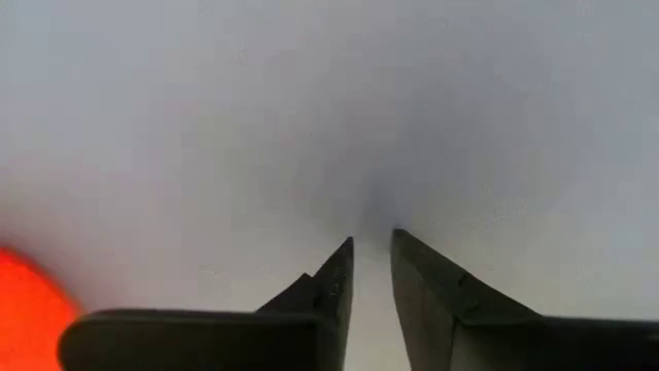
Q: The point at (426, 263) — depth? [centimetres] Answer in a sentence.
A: Measured from the camera, the point at (426, 263) is 8.0 centimetres away.
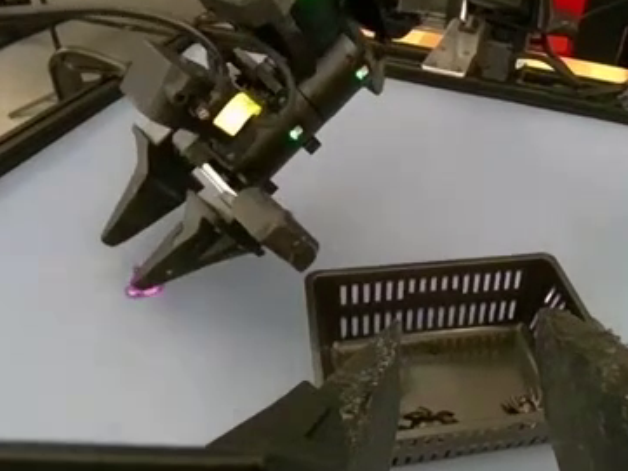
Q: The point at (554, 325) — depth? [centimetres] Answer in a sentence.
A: Measured from the camera, the point at (554, 325) is 9.3 centimetres away.
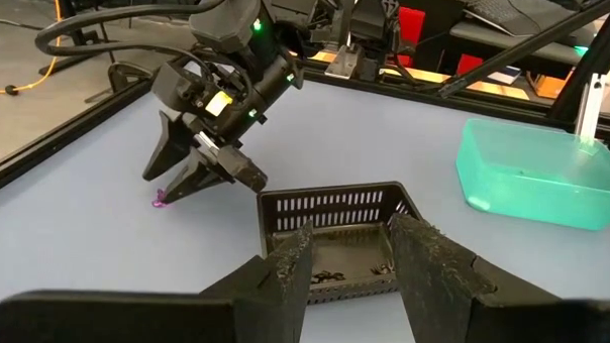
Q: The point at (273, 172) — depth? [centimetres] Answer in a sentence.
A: Measured from the camera, the point at (273, 172) is 43.2 centimetres away.
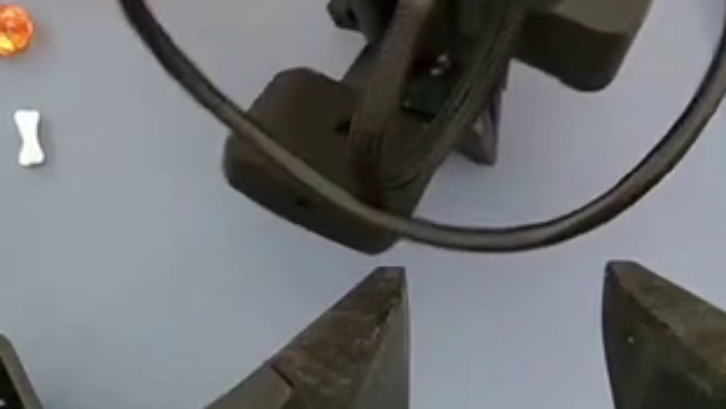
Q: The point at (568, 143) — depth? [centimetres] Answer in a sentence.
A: Measured from the camera, the point at (568, 143) is 35.4 centimetres away.
